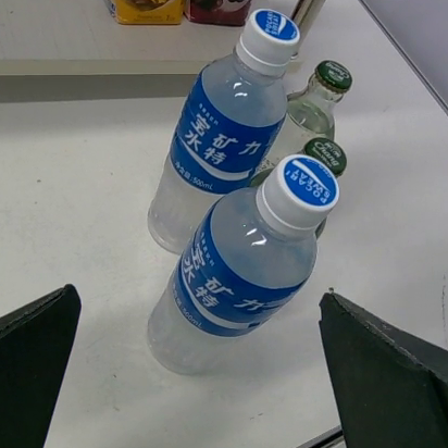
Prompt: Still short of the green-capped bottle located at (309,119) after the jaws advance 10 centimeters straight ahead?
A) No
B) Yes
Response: B) Yes

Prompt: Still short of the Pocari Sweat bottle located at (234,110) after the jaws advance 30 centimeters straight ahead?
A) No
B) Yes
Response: A) No

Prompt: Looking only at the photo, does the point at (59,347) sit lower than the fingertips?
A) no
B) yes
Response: B) yes

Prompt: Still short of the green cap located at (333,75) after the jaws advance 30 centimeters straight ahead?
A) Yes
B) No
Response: B) No

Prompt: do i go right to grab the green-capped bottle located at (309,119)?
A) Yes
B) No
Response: A) Yes

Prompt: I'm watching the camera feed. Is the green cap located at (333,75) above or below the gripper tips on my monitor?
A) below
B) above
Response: B) above

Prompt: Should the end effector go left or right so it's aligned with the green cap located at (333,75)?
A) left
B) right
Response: B) right

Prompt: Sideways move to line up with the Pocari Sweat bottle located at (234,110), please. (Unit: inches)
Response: Right by 0.6 inches

